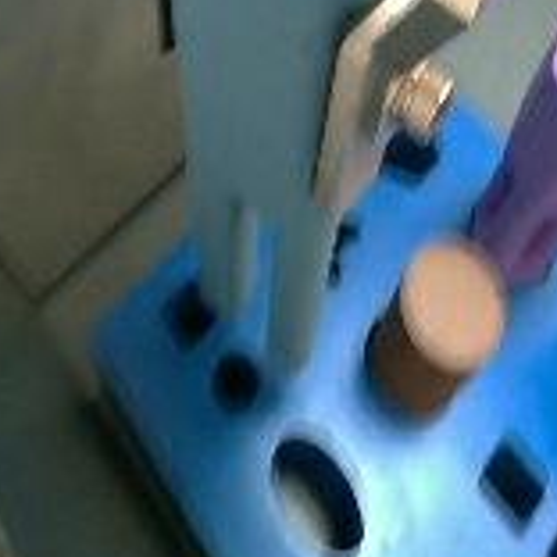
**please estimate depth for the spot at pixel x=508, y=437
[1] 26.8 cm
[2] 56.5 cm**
1

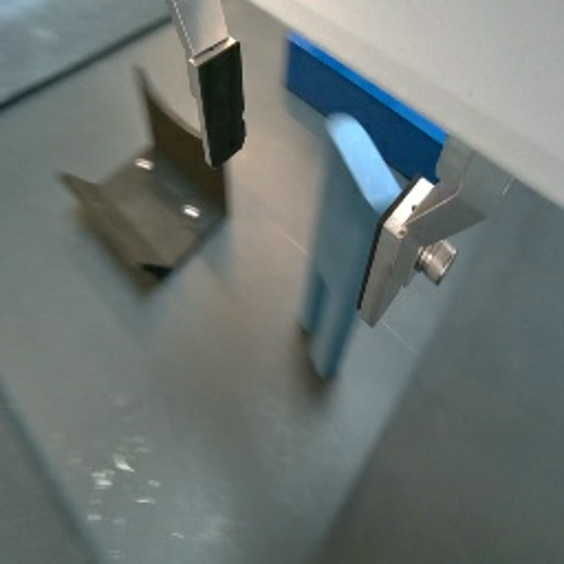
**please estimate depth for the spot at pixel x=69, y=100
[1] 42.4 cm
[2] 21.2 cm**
1

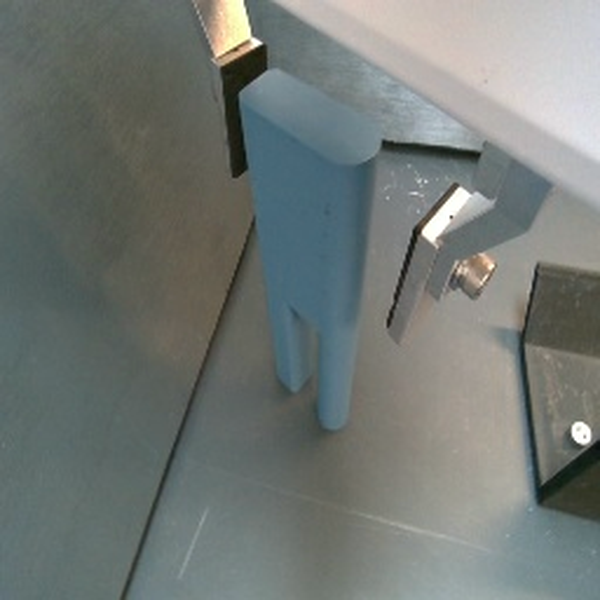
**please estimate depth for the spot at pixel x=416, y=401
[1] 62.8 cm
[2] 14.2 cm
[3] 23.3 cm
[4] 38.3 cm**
3

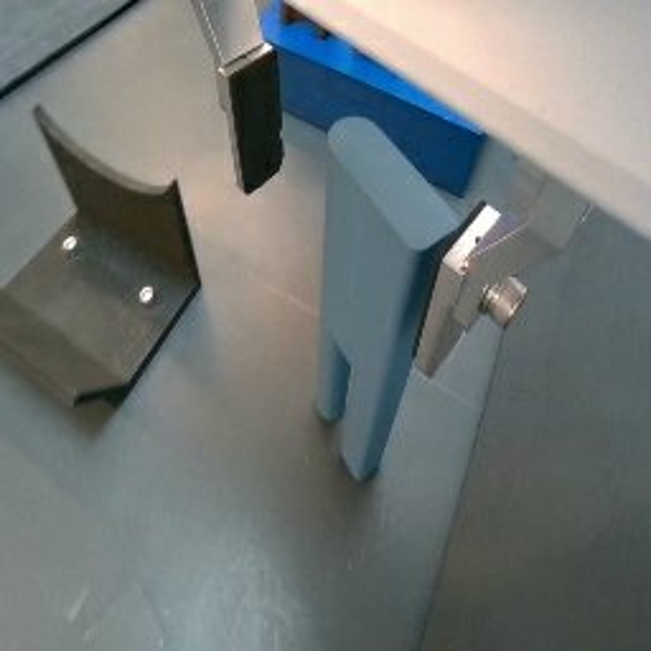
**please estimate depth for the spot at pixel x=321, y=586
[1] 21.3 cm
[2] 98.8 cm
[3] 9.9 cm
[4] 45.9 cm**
1

